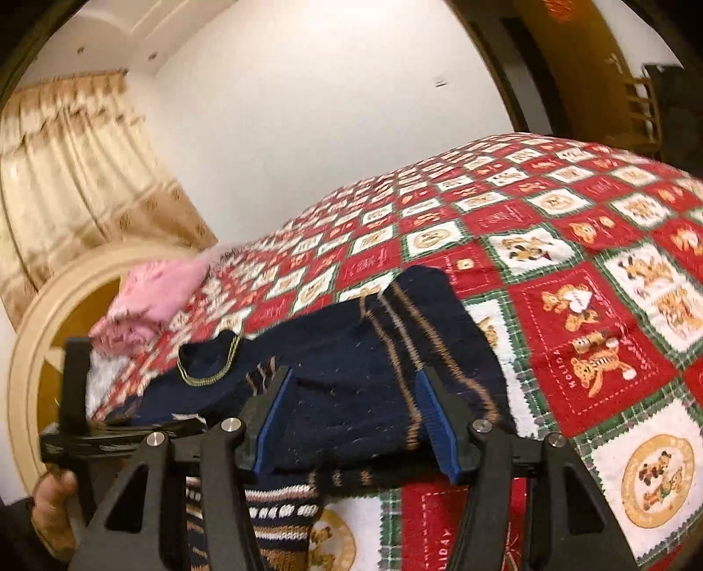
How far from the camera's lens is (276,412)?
85mm

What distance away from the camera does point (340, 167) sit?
175.6cm

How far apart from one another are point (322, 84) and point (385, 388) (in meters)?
2.067

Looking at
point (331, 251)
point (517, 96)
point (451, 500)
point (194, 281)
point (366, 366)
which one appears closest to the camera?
point (451, 500)

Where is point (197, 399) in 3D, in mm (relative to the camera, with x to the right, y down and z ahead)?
(-213, 133, 306)

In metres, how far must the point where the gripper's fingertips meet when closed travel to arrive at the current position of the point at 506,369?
0.103

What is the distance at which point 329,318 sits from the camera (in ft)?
0.907

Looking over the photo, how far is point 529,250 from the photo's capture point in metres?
0.229

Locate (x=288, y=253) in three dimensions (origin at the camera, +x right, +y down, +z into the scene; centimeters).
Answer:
(-17.1, -12.7, 68.4)

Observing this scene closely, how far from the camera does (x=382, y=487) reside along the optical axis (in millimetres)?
128

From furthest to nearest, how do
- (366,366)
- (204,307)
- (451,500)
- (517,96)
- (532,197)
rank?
(517,96), (204,307), (532,197), (366,366), (451,500)

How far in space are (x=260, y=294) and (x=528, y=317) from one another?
0.491m

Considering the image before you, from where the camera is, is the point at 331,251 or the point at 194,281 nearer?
the point at 331,251

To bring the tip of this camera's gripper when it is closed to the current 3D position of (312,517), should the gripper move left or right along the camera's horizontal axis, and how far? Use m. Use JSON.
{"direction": "left", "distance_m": 0.025}

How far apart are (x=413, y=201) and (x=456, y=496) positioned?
554 millimetres

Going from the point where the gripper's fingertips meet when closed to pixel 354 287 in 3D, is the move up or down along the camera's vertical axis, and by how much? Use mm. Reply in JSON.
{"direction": "up", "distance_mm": 55}

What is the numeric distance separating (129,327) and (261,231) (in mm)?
1352

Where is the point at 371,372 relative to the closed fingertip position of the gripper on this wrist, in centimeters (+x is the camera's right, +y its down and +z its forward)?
(1.2, 1.6, 6.9)

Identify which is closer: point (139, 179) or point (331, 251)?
point (331, 251)

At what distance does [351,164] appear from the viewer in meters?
1.749

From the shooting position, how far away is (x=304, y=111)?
1549mm

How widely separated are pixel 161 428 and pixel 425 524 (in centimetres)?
20.8

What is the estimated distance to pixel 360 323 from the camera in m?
0.255

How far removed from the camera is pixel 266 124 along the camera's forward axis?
157.5cm

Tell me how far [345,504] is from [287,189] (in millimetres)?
1982

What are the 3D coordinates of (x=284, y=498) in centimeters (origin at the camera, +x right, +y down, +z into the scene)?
(-4.4, 12.3, 13.2)

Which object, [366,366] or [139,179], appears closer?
[366,366]
